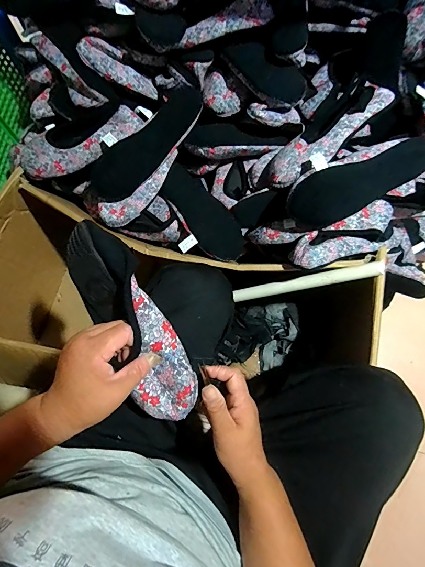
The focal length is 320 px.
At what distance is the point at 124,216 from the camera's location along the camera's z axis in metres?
0.613

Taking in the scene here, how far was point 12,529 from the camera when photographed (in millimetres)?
241

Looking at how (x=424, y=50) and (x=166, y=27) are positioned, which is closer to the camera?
(x=166, y=27)

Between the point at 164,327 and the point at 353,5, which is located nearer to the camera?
the point at 164,327

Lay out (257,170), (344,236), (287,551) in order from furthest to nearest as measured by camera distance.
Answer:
(257,170) > (344,236) > (287,551)

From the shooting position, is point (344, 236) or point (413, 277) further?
point (413, 277)

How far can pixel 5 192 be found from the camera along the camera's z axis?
1.994 feet

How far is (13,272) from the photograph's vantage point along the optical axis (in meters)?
0.700

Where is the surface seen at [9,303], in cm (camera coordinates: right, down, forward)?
(-44.7, 4.4, 71.1)

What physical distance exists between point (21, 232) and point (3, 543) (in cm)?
59.8

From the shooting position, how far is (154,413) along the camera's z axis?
1.218ft

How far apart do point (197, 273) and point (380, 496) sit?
362 millimetres

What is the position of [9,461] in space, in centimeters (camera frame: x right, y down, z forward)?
(-18.9, 16.6, 30.2)

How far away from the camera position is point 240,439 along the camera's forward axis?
0.358 m

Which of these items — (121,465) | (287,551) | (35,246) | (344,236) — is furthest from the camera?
(35,246)

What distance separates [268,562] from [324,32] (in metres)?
0.881

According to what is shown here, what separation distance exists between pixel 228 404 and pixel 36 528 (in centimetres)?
20.7

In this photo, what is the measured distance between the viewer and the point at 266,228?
0.628 metres

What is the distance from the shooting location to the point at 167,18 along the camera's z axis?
1.956 ft

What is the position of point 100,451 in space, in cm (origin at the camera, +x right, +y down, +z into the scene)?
(-13.8, 20.7, 39.8)

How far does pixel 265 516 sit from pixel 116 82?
75.6 cm

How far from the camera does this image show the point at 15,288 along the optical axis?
71.7cm

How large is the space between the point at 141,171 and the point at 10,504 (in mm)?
527
